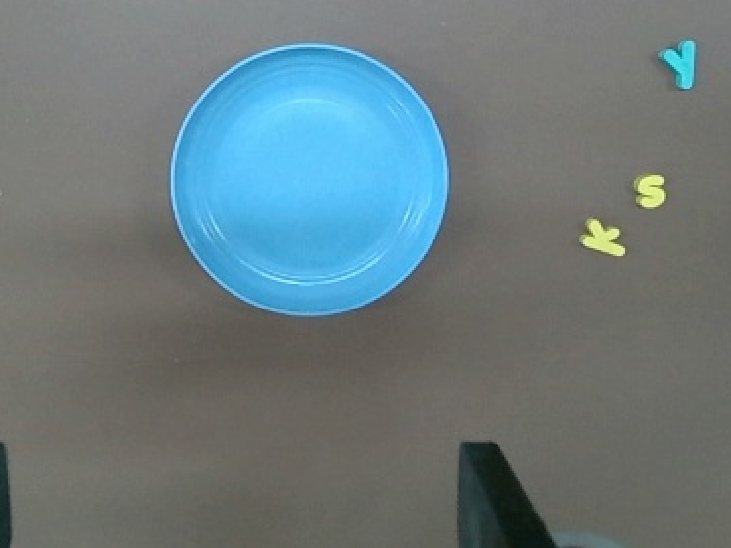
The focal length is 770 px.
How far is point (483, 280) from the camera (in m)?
0.584
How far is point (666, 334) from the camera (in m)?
0.592
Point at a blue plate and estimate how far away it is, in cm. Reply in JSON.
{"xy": [310, 180], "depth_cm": 56.3}
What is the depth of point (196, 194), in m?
0.554
